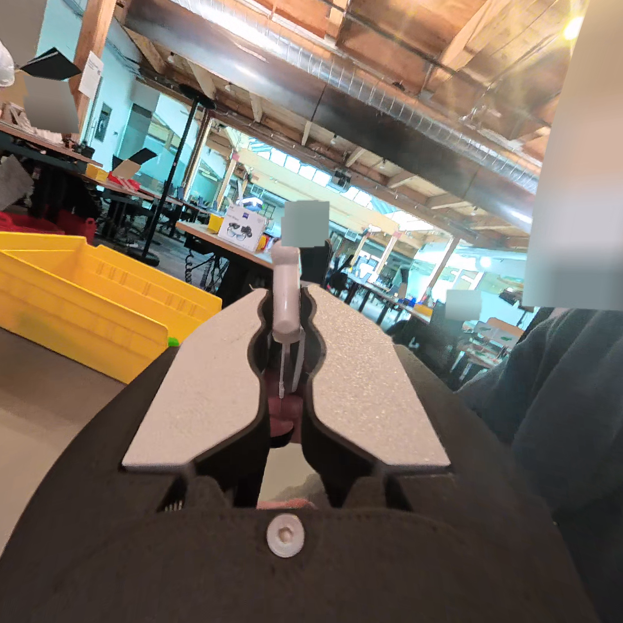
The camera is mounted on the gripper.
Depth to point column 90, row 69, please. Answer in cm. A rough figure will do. About 344 centimetres from the camera.
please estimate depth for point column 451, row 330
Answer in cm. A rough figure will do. It's about 262 centimetres away.
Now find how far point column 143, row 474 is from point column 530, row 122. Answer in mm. Estimated: 4885 millimetres.
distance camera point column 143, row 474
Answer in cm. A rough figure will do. Approximately 6 centimetres.
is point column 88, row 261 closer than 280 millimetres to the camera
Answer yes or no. no
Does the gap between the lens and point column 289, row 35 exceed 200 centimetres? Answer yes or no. yes
